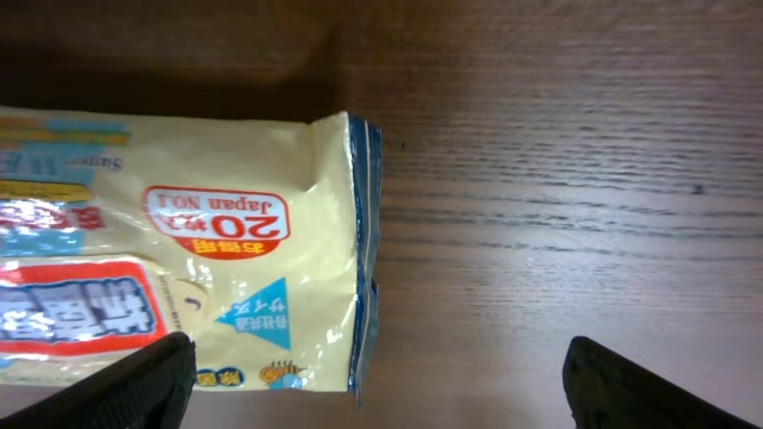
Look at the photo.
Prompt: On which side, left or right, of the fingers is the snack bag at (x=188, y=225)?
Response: left

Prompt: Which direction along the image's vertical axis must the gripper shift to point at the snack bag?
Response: up

